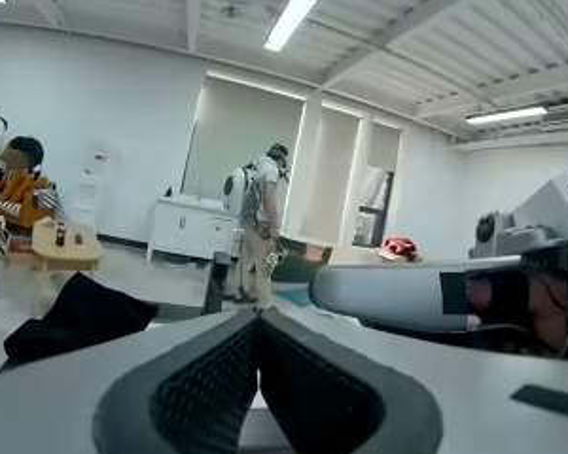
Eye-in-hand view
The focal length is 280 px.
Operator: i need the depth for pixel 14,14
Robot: 2.20 metres.
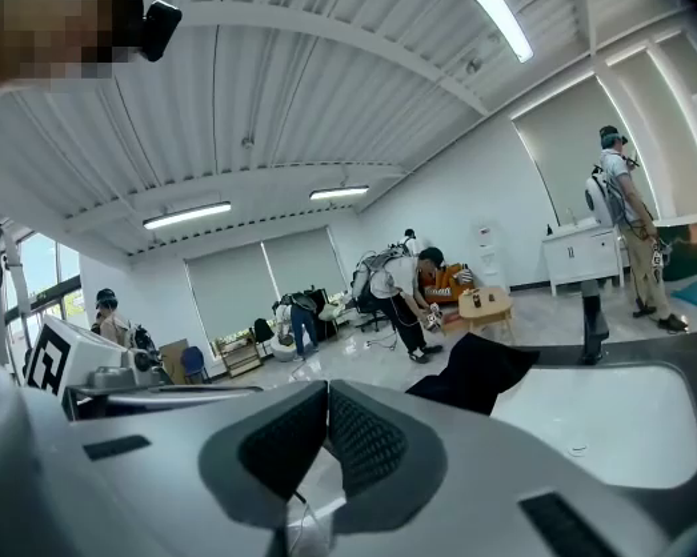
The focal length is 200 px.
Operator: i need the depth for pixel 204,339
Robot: 3.40 metres.
